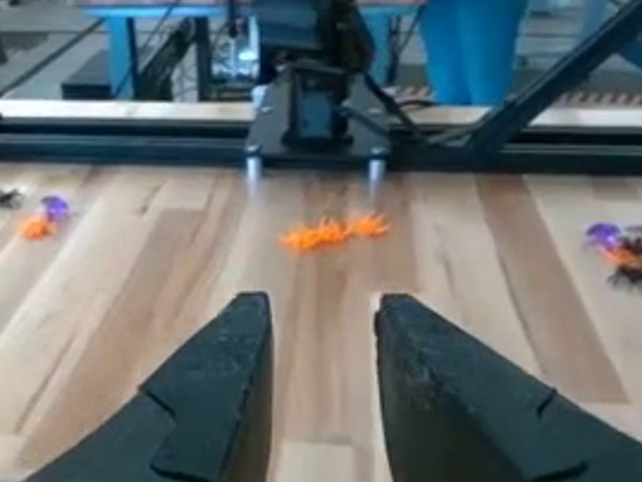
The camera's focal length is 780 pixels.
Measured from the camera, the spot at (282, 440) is 386 millimetres away.
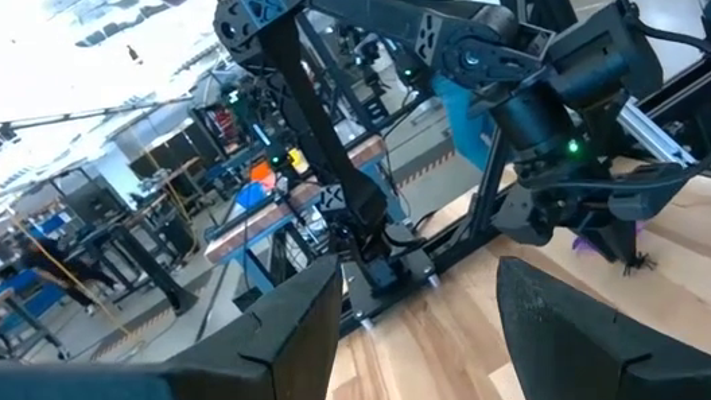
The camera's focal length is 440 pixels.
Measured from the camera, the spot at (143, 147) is 5565 millimetres away.
